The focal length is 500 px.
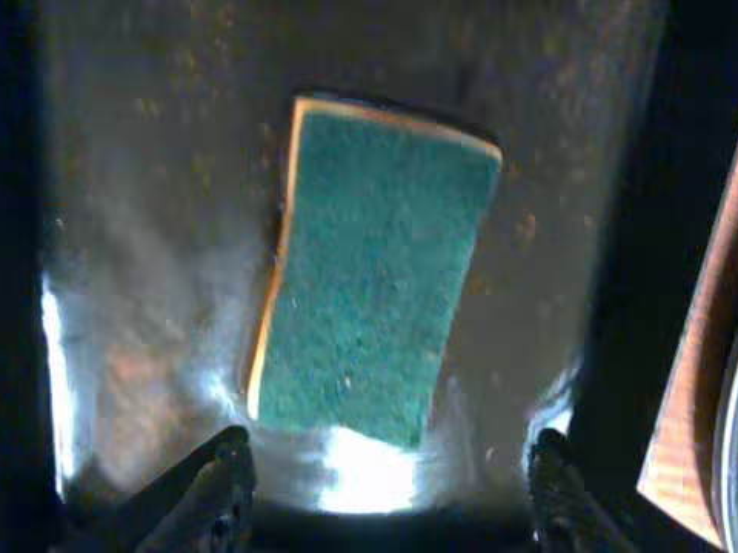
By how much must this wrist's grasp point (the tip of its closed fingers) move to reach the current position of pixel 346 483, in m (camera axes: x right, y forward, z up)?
(-0.011, 0.086, -0.041)

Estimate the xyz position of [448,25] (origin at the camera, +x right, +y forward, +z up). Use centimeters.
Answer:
(2.3, 14.1, 7.2)

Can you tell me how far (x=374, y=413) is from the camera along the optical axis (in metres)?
0.142

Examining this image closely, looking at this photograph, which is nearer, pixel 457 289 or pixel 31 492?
pixel 457 289

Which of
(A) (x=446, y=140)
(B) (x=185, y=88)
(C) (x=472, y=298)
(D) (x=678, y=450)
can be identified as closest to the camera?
(A) (x=446, y=140)

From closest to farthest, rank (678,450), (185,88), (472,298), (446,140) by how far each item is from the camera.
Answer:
(446,140), (185,88), (472,298), (678,450)

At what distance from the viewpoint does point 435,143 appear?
0.400 ft

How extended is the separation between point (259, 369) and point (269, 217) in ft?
0.151

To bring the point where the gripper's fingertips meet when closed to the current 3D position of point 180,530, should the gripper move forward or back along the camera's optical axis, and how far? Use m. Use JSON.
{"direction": "back", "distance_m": 0.027}

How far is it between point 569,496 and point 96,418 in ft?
0.509

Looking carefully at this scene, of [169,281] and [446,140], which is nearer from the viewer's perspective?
[446,140]

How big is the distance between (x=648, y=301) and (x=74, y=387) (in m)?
0.181

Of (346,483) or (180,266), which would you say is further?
(346,483)

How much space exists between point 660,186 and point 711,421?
10.4 centimetres

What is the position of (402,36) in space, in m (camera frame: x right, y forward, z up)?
(0.010, 0.141, 0.068)

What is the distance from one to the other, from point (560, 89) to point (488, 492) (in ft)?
0.469

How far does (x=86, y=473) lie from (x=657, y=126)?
0.708 ft

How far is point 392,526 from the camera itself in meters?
0.187

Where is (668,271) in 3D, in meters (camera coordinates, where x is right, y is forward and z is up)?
(0.083, 0.135, 0.002)

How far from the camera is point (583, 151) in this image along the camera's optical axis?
0.151 meters

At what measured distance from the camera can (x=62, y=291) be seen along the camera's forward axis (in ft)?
0.514

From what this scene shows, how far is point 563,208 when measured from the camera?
0.156 metres

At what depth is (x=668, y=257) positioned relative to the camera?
135 mm

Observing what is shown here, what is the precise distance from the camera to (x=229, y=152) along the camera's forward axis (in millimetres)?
148

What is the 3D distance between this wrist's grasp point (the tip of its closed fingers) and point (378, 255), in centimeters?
5.2

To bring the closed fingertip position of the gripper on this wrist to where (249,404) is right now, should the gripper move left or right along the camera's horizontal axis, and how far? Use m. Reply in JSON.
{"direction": "left", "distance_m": 0.037}

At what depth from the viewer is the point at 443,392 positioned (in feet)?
0.566
